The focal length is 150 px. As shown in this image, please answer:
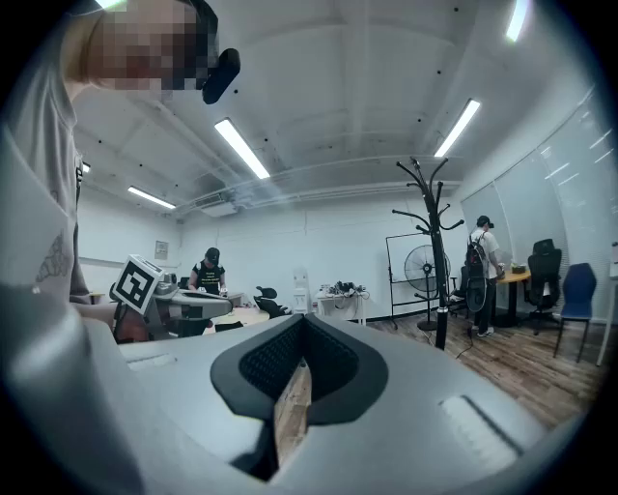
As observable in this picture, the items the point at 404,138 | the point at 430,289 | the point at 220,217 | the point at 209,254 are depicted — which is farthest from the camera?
the point at 220,217

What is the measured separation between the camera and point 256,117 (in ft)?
6.414

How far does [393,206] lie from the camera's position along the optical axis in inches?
120.20

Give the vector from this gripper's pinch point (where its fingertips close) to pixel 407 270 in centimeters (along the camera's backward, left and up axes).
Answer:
(-217.8, -178.6, -42.1)

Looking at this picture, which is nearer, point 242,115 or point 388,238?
point 242,115

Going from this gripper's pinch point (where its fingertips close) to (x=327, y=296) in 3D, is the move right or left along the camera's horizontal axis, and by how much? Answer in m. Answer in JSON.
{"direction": "right", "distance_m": 0.368}

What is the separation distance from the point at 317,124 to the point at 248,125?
123.8 centimetres

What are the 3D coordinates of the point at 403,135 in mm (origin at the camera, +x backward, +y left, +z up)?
(-2369, -2058, 2306)

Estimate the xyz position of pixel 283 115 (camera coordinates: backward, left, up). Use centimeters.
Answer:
(-201.2, 40.2, 218.8)

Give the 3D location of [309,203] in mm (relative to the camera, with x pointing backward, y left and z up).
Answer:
(-3455, -61, 969)

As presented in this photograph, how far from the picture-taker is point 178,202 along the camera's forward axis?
3.391 m

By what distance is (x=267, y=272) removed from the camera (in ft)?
10.932

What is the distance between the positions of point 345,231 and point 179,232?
531.5cm

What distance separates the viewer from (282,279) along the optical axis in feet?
10.637

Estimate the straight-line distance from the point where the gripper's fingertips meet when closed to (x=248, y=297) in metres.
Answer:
3.726

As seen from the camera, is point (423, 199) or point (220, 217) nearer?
point (423, 199)

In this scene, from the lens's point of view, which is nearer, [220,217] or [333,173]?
[333,173]

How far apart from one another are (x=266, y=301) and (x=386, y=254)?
2.572m

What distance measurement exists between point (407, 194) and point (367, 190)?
3.999ft

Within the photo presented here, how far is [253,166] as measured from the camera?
2044 mm

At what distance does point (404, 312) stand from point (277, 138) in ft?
14.584

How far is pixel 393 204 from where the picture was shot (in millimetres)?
3062

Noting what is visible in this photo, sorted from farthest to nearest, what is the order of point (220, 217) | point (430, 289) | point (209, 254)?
1. point (220, 217)
2. point (430, 289)
3. point (209, 254)

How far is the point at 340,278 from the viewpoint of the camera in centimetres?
302.2

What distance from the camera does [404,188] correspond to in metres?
2.631

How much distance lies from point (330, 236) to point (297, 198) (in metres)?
1.090

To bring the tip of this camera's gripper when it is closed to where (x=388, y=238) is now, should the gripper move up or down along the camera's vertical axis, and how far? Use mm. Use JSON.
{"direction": "up", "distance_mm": 158}
